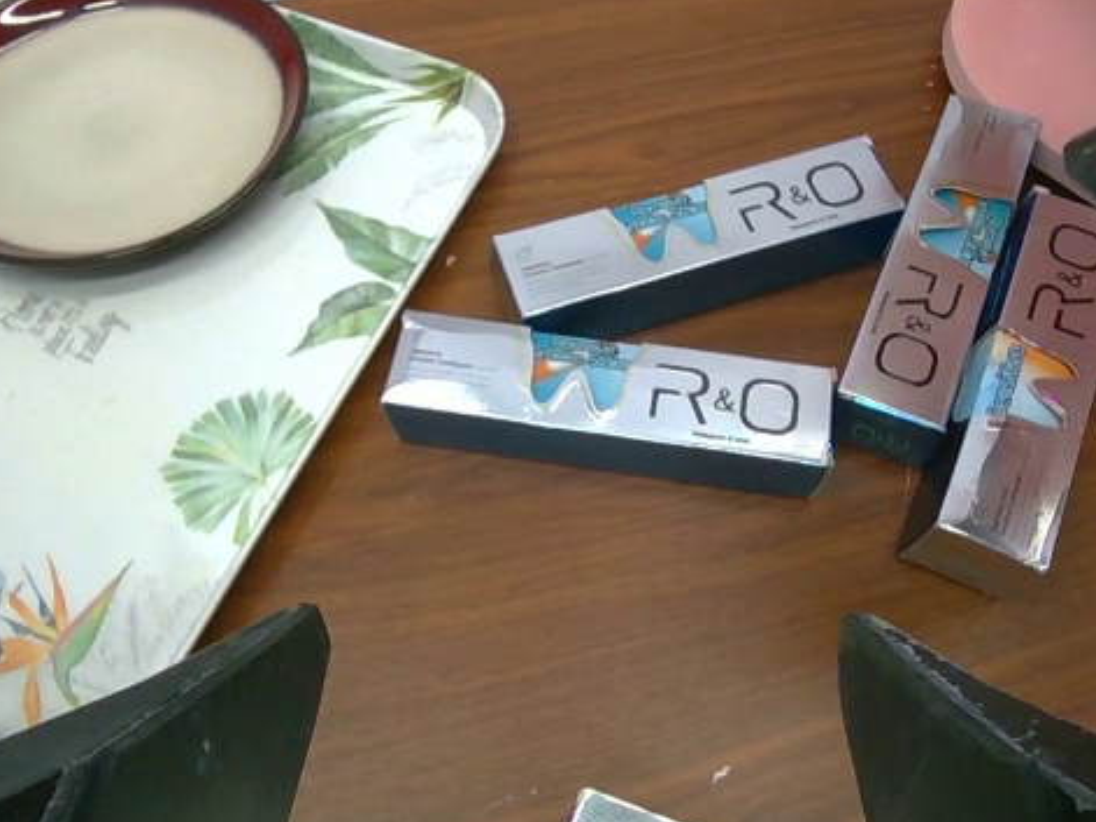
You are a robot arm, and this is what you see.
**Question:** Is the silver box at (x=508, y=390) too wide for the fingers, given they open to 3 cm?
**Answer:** yes

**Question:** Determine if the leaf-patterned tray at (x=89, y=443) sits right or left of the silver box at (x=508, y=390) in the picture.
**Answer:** left

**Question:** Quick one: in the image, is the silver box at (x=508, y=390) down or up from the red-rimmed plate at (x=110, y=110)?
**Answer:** down

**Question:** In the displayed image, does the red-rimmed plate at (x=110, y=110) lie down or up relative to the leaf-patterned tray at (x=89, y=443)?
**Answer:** up

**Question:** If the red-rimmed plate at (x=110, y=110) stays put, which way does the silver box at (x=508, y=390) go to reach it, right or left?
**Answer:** left

